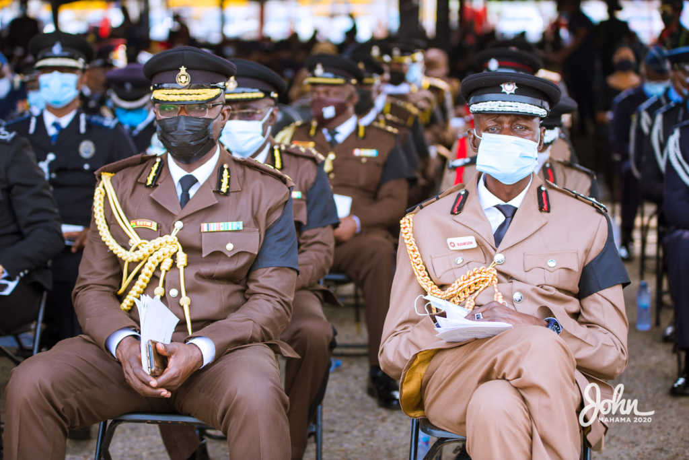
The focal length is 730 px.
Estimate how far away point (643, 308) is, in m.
5.16
